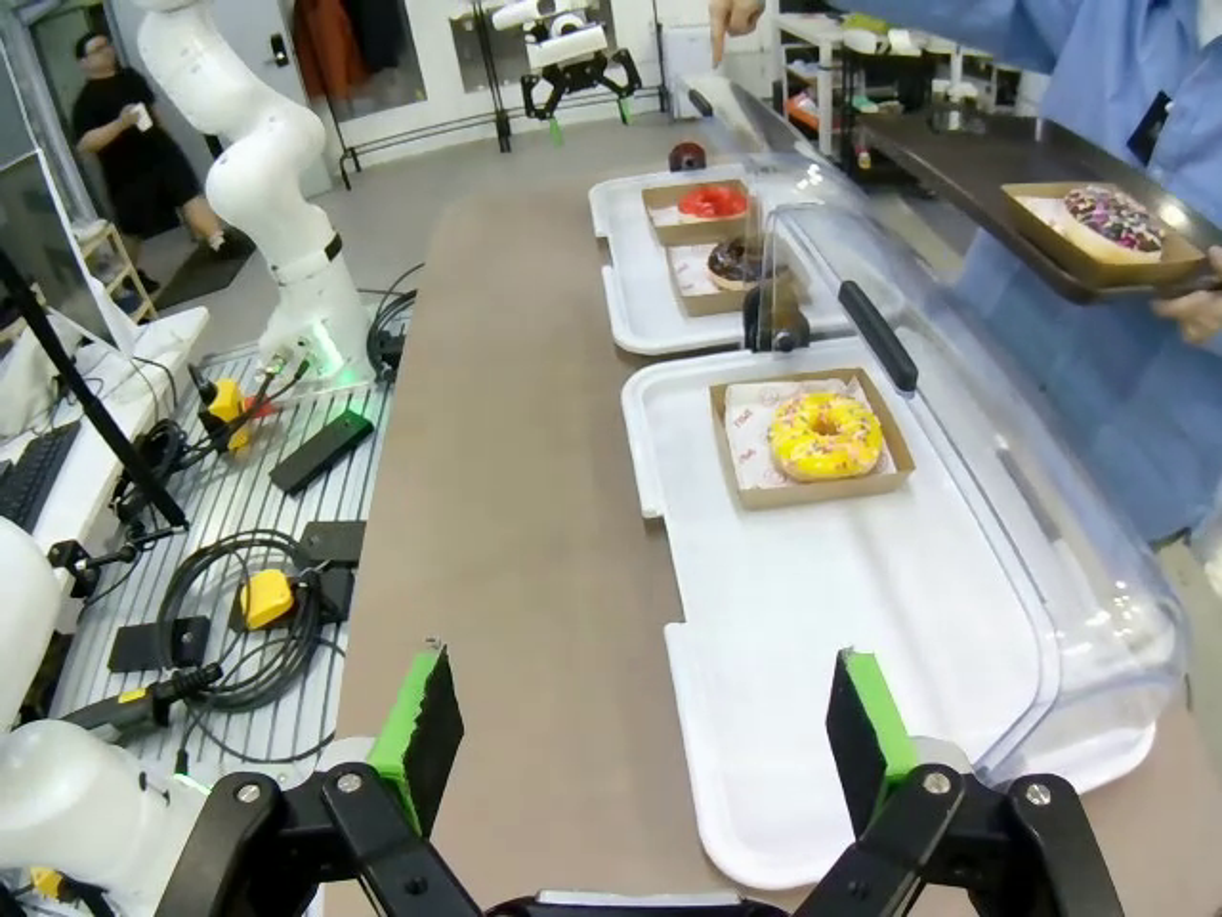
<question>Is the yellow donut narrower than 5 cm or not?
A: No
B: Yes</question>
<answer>A</answer>
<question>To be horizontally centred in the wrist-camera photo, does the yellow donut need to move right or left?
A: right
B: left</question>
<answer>B</answer>
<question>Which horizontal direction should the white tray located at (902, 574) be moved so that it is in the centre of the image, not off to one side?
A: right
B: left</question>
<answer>B</answer>
